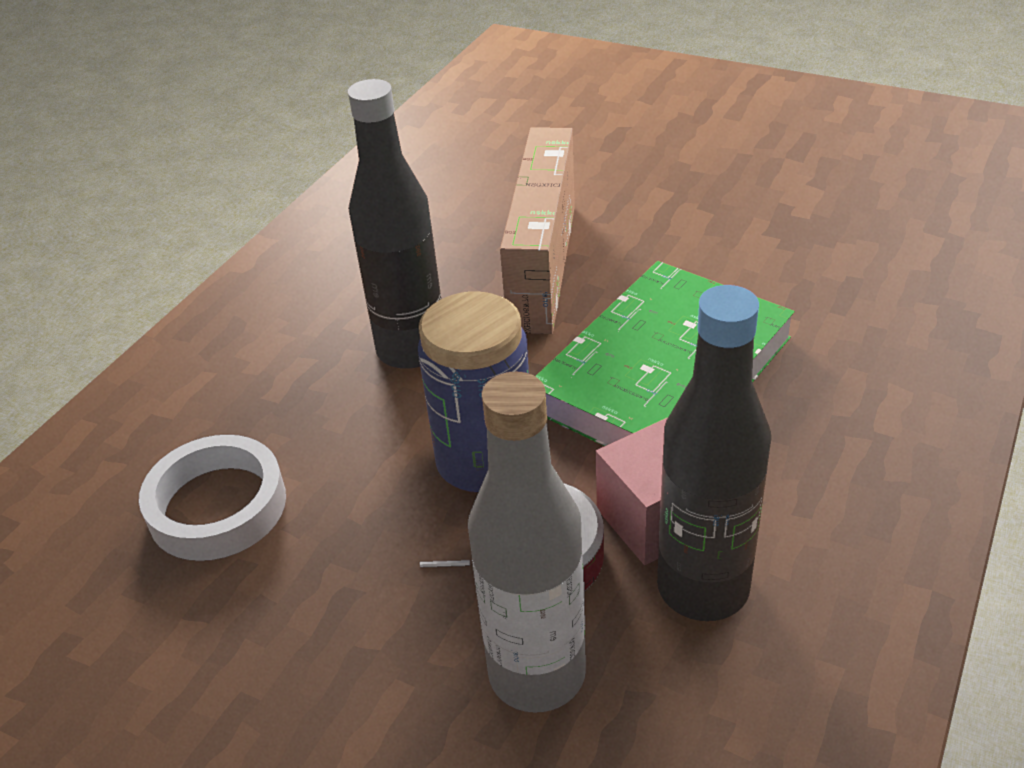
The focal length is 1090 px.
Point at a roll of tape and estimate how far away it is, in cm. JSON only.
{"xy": [223, 531], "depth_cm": 73.5}
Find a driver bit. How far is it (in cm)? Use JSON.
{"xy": [445, 563], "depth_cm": 73.0}
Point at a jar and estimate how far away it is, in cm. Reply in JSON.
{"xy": [459, 375], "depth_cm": 70.0}
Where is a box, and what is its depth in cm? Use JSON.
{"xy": [539, 228], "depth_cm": 87.0}
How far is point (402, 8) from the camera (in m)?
3.193
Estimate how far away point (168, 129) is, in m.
2.734
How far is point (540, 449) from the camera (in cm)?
52.5
